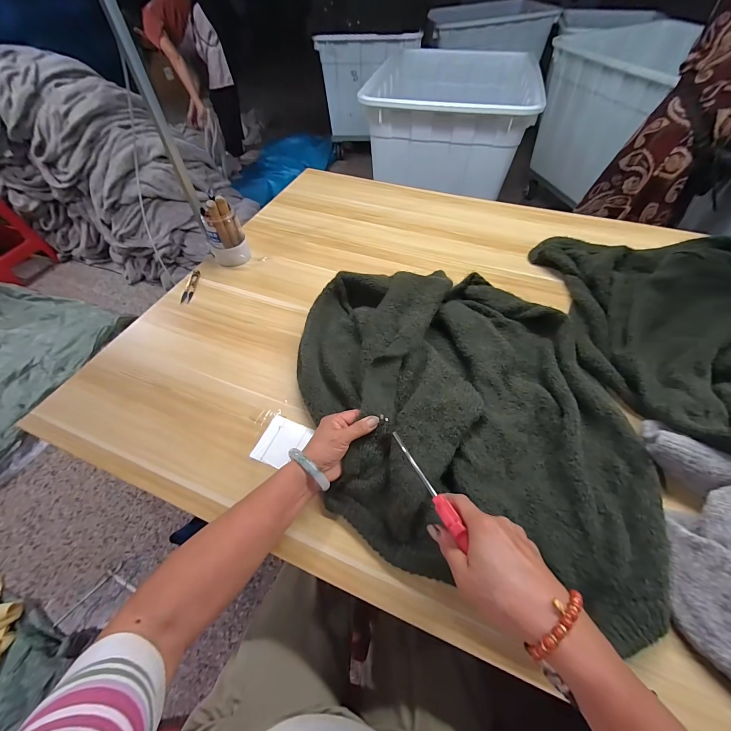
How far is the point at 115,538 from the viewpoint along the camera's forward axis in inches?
40.37

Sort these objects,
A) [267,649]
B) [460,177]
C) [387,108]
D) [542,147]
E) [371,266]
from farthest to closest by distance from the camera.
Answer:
[542,147] > [460,177] > [387,108] > [371,266] > [267,649]

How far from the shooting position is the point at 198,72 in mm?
2039

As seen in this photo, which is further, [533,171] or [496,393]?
[533,171]

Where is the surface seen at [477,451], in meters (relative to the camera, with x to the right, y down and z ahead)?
(0.155, 0.119, 0.440)

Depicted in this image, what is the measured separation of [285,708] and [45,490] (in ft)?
4.06

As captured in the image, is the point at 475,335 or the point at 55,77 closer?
the point at 475,335

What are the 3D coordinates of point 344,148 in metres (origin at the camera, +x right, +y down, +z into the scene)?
(-0.163, -1.677, 2.461)

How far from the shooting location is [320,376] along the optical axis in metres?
0.52

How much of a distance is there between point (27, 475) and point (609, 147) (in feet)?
9.09

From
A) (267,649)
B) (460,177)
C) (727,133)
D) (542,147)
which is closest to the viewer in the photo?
(267,649)

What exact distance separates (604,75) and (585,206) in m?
0.91

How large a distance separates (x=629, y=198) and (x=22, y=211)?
2.71 meters

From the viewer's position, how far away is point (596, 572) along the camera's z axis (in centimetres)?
37.6

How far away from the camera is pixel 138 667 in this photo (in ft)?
0.83

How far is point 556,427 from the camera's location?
18.85 inches

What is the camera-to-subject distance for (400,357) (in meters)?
0.50

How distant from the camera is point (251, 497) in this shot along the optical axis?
37.0 cm

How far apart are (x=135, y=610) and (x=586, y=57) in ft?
8.07

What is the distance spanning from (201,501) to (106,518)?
0.93m

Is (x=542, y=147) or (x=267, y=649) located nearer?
(x=267, y=649)

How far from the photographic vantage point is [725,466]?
0.40 meters

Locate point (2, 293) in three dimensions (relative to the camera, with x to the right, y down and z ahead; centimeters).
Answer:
(-184.5, -36.4, 162.2)
